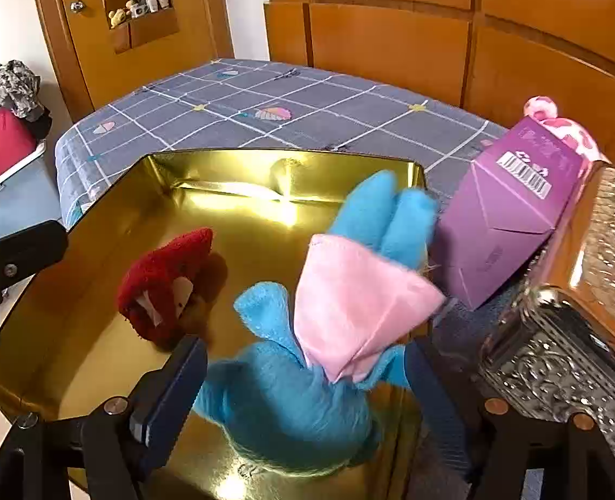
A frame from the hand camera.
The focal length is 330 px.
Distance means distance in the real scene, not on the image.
The distance from pixel (410, 446) to pixel (337, 106) is 0.466 meters.
Of pixel (444, 7) and pixel (410, 446), the more remote from the camera is pixel (444, 7).
The range offset of pixel (202, 140) beyond pixel (298, 242) is 0.160 meters.
Comparing how far pixel (441, 192) and pixel (360, 495) are from the camera, the nearer is pixel (360, 495).
The depth of pixel (337, 106) is 0.471 meters.
